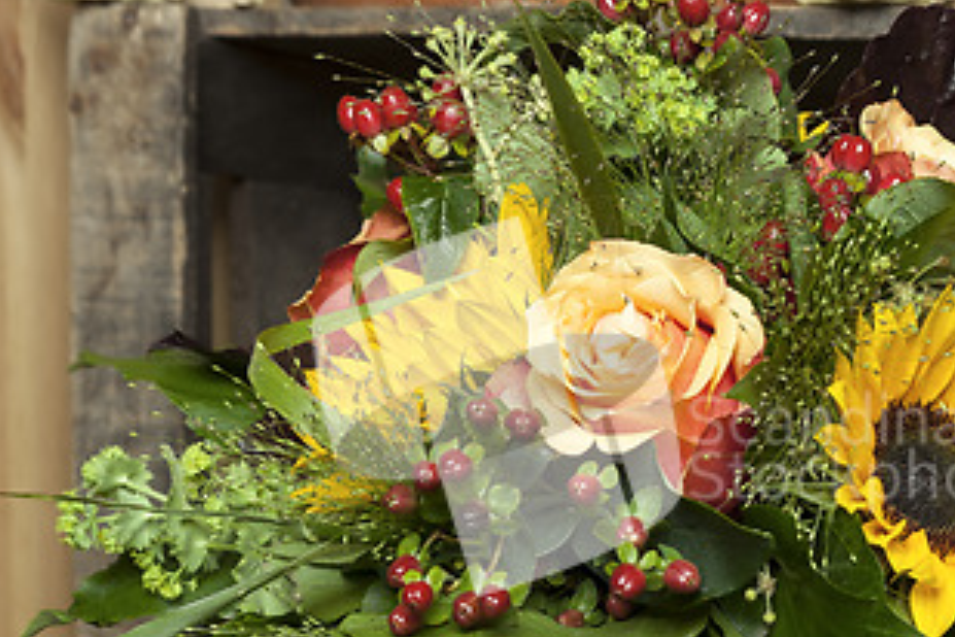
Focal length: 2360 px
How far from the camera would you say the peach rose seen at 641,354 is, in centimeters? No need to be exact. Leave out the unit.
71

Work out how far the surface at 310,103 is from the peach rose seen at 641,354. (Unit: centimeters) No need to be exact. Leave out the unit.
53

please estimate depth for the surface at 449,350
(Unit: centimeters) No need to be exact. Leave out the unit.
73

